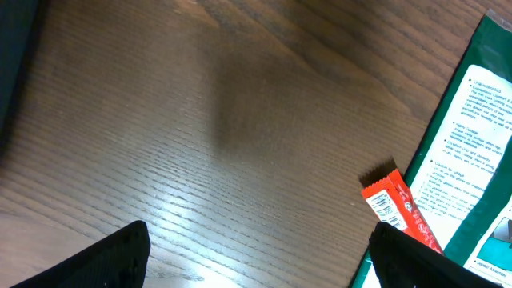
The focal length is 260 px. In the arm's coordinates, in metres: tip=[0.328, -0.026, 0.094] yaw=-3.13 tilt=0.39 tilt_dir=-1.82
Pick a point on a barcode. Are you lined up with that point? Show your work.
Barcode: pixel (381, 203)
Spot straight below the gripper: (242, 177)
Gap right in the picture ~ 0.102 m
Gap up in the picture ~ -0.017 m
Picture right, in the arm's axes = (cos(yaw), sin(yaw)) = (cos(-3.13), sin(-3.13)) = (-1.000, -0.012)
Picture up, in the arm's axes = (-sin(yaw), cos(yaw)) = (0.012, -1.000)
Move = gap right * picture right + gap up * picture up = 0.102 * (-1.000, -0.012) + (-0.017) * (0.012, -1.000) = (-0.102, 0.016) m
Target = tip + move = (0.328, -0.026) + (-0.102, 0.016) = (0.226, -0.010) m
Distance to move = sqrt((-0.102)**2 + 0.016**2) = 0.103 m
Lined up (within 0.02 m)? 0.103 >= 0.02, so no
